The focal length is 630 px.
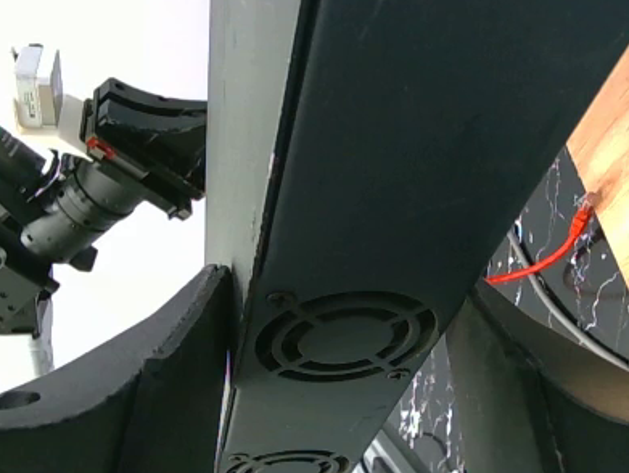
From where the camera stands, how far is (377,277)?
11.0cm

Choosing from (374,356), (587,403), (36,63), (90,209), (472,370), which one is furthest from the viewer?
(90,209)

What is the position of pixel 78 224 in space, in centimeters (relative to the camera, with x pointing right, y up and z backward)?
(-17.9, 1.0, -48.7)

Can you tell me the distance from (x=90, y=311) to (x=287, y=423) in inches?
35.83

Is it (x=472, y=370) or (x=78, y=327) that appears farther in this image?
(x=78, y=327)

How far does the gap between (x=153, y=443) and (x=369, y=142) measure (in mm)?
46

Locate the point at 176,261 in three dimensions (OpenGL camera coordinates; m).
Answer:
(-0.218, -0.038, -1.019)

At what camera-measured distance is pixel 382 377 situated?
0.144m

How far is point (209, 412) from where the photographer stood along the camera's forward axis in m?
0.112

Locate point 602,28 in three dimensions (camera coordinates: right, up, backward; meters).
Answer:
(0.034, 0.025, -0.072)

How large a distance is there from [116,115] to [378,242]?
0.377 meters

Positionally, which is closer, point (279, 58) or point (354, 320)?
point (279, 58)

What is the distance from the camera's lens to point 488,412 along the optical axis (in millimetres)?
94

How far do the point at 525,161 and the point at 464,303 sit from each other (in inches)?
1.51

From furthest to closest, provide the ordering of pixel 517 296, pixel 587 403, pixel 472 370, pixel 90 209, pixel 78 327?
1. pixel 78 327
2. pixel 517 296
3. pixel 90 209
4. pixel 472 370
5. pixel 587 403

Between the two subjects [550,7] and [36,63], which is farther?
[36,63]

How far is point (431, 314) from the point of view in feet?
0.404

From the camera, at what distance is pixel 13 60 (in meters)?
0.404

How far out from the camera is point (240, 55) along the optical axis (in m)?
0.125

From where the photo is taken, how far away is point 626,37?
7.3 cm

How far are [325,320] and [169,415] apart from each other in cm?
4.1

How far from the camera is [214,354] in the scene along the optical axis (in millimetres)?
109
